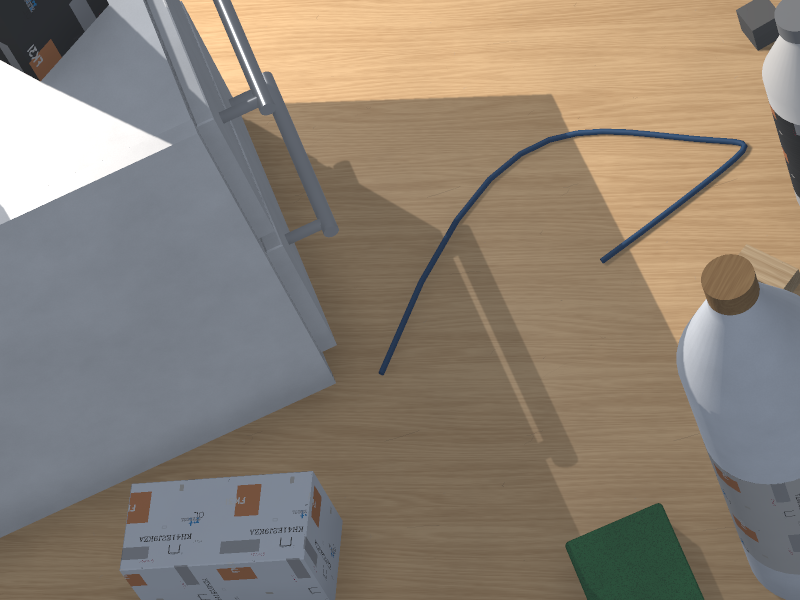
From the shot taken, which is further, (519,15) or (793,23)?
(519,15)

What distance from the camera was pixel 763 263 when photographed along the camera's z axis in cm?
199.2

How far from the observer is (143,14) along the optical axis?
1.877 metres

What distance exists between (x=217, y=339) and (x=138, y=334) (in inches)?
2.31

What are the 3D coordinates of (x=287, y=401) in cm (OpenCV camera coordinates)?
(-7.7, 7.0, 204.9)

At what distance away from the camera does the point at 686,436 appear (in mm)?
1953

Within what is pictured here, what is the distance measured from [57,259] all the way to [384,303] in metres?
0.300

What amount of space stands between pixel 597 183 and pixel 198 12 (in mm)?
373

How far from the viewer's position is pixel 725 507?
191.7cm

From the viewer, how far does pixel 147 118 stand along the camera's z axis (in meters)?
1.830

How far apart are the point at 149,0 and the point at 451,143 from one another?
0.316 metres

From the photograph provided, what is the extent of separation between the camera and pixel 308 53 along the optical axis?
7.280 feet

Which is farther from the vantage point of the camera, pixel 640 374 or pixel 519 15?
pixel 519 15

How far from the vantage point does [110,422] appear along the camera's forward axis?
6.563 feet

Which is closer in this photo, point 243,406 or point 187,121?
point 187,121

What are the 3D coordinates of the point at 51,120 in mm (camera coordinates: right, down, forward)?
(-217, -112, 1850)

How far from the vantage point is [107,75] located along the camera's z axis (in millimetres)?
1858
